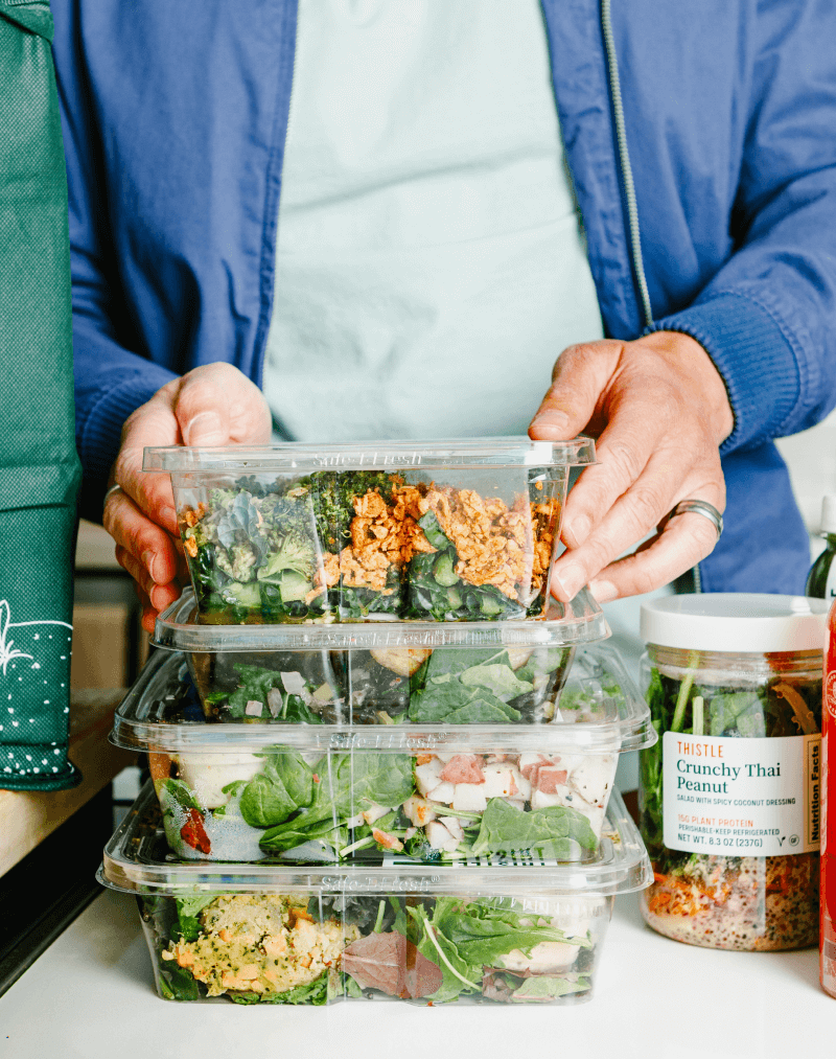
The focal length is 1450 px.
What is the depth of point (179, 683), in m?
0.695
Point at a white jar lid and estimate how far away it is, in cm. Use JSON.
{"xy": [735, 622], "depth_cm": 65.6}
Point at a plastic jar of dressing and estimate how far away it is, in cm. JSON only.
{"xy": [735, 767], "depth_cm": 65.3}
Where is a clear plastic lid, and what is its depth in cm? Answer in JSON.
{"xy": [390, 877], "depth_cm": 62.5}
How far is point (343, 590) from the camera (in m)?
0.620
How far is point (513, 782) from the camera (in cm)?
62.9
